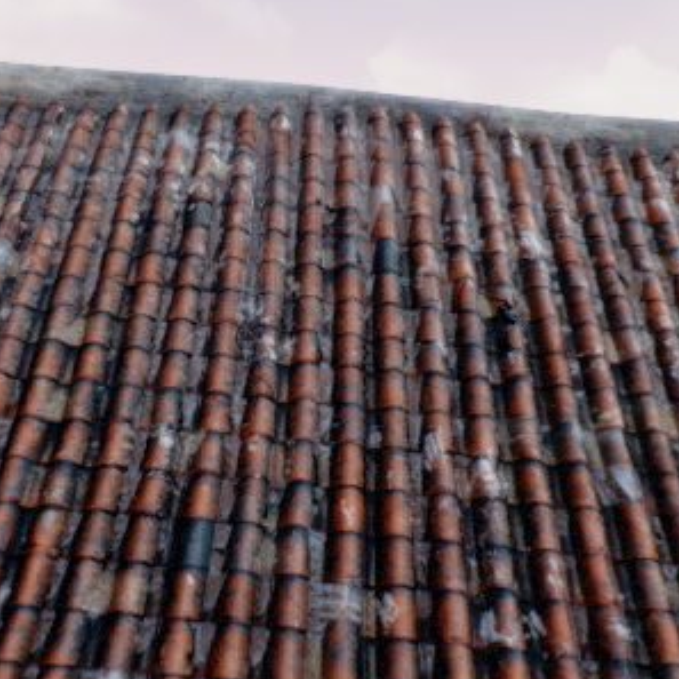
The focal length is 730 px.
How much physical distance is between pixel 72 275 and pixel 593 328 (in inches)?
104

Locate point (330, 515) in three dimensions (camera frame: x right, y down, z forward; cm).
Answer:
(-5, 73, 311)

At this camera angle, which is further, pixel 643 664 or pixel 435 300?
pixel 435 300

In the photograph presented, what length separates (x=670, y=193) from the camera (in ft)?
15.2

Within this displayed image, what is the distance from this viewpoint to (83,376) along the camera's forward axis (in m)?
3.25

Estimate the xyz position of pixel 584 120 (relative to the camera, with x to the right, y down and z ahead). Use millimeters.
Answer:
(1498, -1380, 4728)

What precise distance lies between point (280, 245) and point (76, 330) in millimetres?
1143

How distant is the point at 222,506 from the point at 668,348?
2.35 metres

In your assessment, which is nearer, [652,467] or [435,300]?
[652,467]

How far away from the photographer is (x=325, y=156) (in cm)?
432

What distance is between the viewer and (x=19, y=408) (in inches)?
124

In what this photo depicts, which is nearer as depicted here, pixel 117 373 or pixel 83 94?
pixel 117 373

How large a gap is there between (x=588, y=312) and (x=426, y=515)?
1.46m

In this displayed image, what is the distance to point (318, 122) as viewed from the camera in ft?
14.5

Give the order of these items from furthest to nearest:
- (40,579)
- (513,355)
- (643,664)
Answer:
1. (513,355)
2. (643,664)
3. (40,579)

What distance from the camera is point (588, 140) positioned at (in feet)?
15.5

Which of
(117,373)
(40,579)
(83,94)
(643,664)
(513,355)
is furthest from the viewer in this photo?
(83,94)

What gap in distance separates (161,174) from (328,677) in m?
2.72

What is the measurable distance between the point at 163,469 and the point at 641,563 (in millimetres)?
1999

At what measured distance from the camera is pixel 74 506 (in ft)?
9.68

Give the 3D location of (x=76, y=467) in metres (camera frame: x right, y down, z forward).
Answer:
(-1.13, 0.54, 3.03)

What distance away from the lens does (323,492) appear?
125 inches

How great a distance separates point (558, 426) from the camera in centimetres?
352
